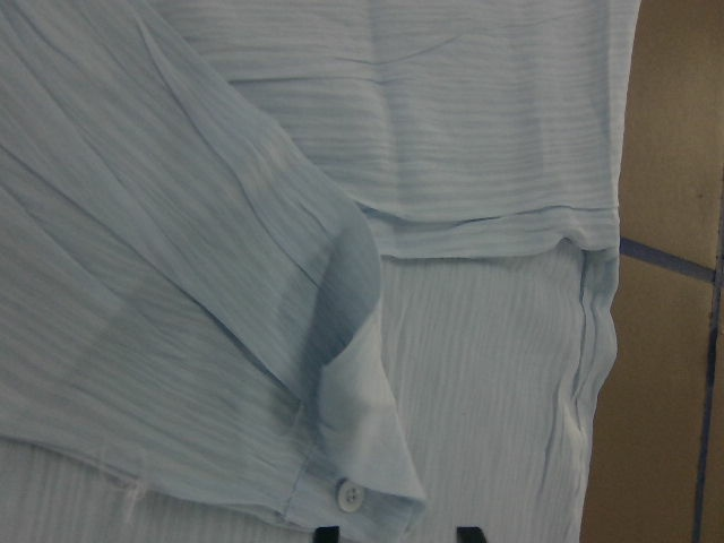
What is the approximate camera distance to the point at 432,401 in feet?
0.74

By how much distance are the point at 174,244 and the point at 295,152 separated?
55 millimetres

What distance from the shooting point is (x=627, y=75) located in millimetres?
316

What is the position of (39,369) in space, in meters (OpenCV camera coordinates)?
(-0.094, 0.027, 0.152)

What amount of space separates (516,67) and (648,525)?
0.28m

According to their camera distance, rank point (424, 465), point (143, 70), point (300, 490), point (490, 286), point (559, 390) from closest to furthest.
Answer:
point (143, 70) < point (300, 490) < point (424, 465) < point (490, 286) < point (559, 390)

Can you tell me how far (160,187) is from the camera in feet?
0.55

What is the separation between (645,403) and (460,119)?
211 mm

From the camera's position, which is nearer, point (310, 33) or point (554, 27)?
point (310, 33)

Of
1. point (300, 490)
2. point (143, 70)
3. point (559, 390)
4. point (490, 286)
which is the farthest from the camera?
point (559, 390)

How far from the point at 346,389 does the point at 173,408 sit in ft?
0.21

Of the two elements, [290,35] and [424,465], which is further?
[424,465]

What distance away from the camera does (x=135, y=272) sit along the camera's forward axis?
16.5 centimetres

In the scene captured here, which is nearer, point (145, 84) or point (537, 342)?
point (145, 84)

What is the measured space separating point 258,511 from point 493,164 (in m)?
0.18

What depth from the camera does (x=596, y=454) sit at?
29.4cm

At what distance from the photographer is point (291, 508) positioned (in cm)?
19.2

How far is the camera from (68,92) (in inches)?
6.03

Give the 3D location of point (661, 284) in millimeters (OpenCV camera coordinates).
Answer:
(189, 6, 332)

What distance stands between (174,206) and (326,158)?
59mm

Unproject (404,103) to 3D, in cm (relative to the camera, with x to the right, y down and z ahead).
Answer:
(1.8, -7.2, 22.1)

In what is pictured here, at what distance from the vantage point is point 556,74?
0.923 feet

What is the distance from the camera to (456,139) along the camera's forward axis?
0.24 metres
